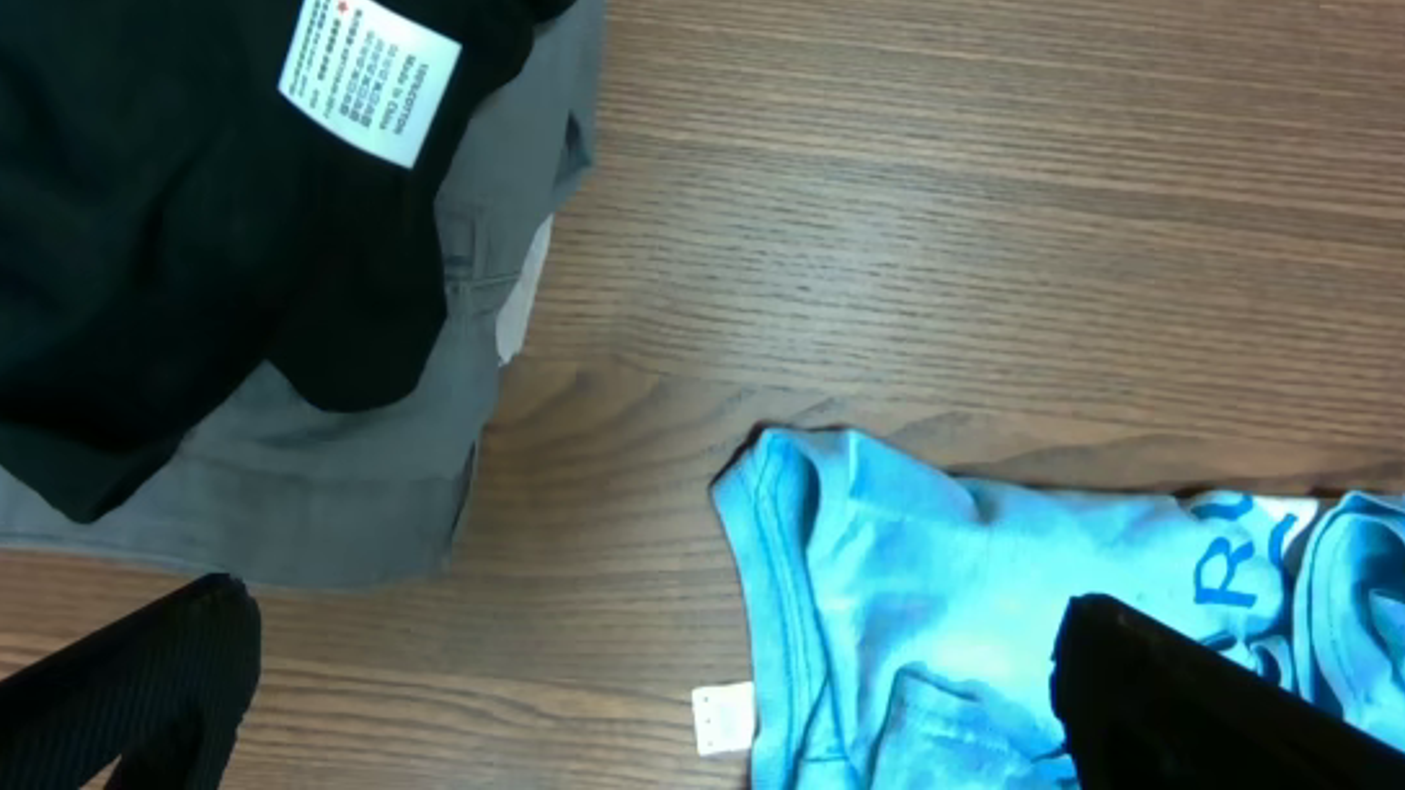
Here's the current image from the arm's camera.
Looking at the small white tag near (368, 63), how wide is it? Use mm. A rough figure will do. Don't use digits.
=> twenty-nine millimetres
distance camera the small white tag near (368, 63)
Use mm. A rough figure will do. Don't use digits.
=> one hundred fifty-one millimetres
